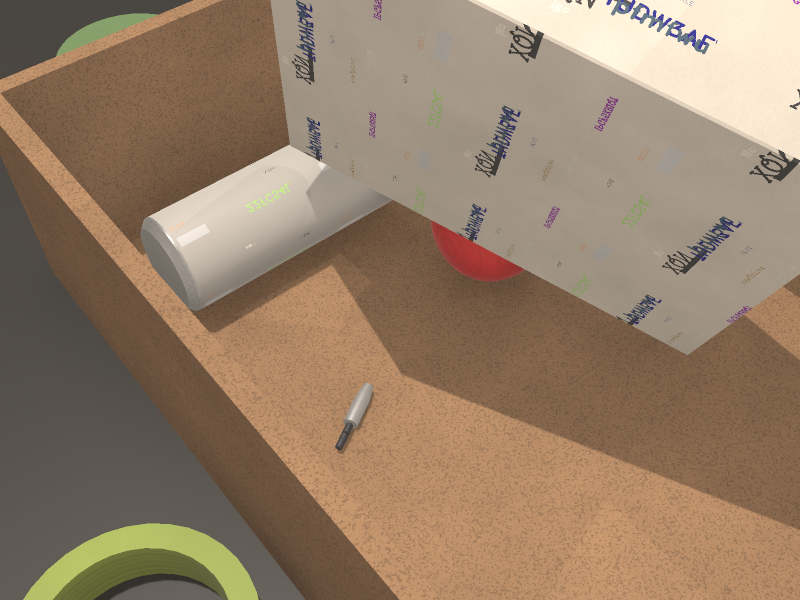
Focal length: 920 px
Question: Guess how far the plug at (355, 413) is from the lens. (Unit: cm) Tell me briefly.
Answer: Close to 42.5 centimeters.

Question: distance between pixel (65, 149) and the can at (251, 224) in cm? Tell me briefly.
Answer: ~9.7 centimeters

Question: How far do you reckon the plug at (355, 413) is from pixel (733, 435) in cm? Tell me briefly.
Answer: Best guess: 17.4 centimeters.

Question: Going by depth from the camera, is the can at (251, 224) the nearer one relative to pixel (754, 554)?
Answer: nope

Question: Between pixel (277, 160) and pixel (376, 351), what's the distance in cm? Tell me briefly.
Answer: Roughly 11.1 centimeters.

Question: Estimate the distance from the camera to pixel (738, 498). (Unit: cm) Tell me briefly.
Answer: About 40.0 centimeters.

